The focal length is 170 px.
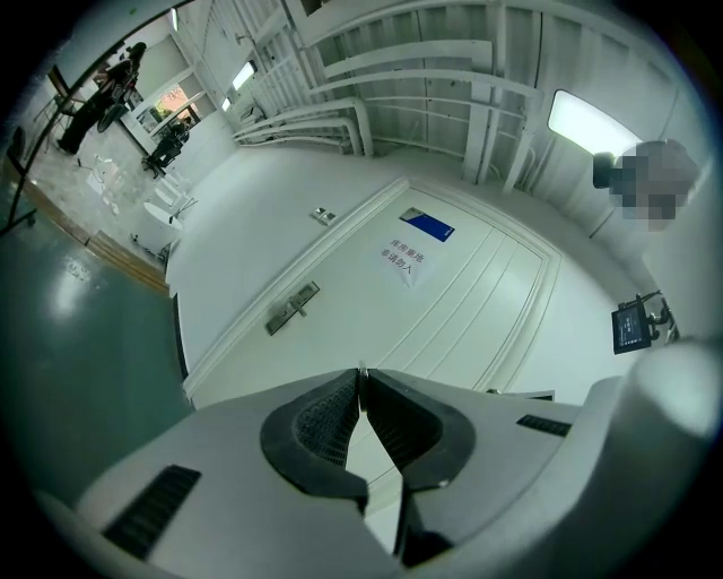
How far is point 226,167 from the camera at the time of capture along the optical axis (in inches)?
113.43

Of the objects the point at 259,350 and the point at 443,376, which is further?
the point at 259,350

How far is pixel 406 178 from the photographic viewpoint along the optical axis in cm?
103.3

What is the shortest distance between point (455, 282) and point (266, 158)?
10.240 ft

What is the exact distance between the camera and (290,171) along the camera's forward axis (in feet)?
5.109

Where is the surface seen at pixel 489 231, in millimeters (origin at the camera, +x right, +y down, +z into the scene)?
(680, -300, 752)

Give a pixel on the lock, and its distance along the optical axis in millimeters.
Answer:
(294, 308), 797 millimeters

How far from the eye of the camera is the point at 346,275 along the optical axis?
82.2 centimetres

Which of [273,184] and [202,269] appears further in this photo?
[273,184]

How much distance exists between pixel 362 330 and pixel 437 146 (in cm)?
149.6

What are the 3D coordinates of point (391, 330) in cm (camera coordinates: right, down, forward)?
(12.1, 17.1, 66.2)

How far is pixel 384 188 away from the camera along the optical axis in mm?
1014

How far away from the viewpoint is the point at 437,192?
3.075 feet

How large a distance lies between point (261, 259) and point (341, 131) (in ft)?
4.517

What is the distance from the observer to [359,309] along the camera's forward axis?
732 millimetres

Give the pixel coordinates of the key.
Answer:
(362, 368)

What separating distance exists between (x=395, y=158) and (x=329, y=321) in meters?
1.394

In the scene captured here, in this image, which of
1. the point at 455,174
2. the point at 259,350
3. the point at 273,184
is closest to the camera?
the point at 259,350

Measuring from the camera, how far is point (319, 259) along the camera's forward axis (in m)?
0.899
